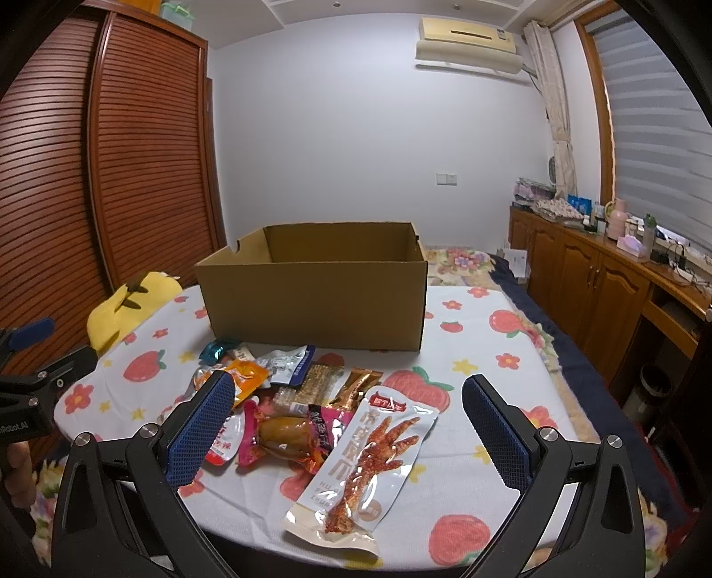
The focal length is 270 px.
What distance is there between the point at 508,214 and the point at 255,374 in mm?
2404

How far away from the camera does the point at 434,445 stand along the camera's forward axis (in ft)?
0.700

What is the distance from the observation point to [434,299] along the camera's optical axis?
0.473 metres

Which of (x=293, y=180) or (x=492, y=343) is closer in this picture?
(x=492, y=343)

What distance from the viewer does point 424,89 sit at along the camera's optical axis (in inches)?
64.87

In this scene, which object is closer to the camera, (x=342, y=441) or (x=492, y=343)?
(x=342, y=441)

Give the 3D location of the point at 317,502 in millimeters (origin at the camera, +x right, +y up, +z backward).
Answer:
(-23, -154, -160)

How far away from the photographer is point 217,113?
1849 mm

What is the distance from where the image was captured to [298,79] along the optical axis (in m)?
1.697

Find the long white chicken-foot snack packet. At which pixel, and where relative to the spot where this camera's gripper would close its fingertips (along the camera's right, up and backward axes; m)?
(372, 454), offset (0.018, -0.093, -0.065)

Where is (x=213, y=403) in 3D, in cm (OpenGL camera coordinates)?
(-4.8, -3.9, -8.4)

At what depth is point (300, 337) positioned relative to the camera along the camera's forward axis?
1.177 feet

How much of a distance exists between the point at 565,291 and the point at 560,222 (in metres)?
0.439

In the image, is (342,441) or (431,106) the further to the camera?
(431,106)

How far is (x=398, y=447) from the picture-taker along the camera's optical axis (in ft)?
0.662

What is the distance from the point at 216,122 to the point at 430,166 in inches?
75.37

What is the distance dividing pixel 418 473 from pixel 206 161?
1498 millimetres

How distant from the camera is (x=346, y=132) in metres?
1.885
